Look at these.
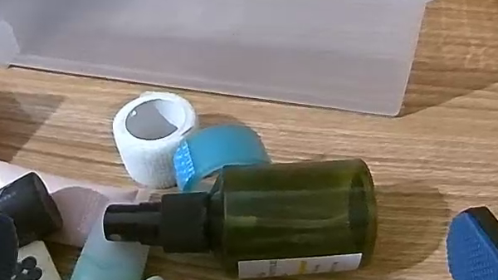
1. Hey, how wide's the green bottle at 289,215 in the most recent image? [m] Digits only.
0.040
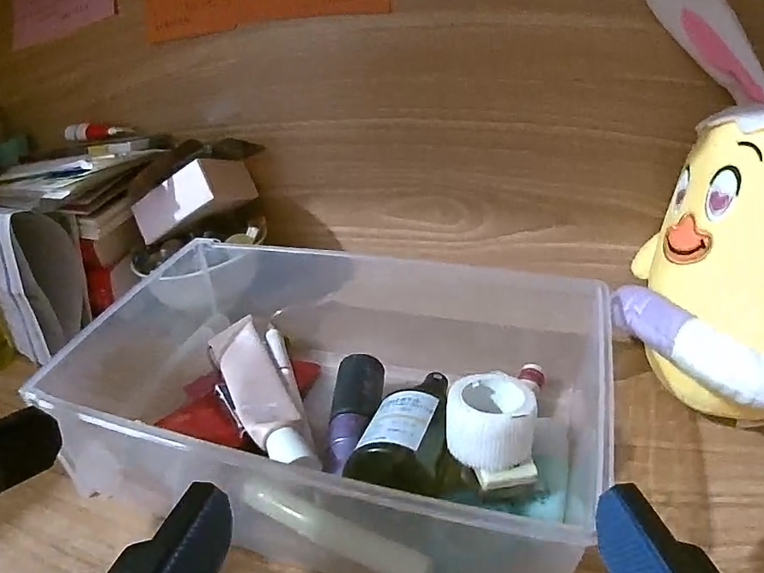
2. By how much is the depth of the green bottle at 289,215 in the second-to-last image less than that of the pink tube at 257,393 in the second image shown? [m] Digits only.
0.115
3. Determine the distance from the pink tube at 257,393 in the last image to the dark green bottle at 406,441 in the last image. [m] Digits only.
0.099
